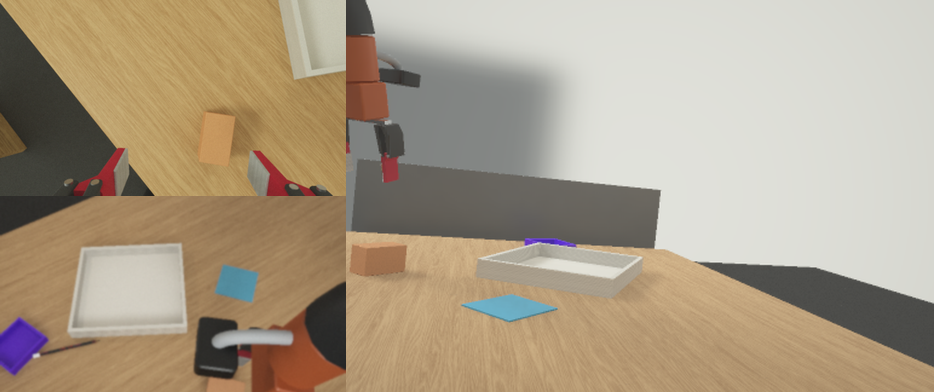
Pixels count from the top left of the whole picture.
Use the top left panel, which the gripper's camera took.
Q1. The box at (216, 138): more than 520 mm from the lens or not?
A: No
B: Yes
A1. A

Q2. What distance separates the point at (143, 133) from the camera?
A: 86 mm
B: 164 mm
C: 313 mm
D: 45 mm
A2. C

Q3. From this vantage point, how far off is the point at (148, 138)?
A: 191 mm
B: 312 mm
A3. B

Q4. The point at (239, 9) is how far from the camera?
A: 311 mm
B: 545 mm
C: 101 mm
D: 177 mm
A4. A

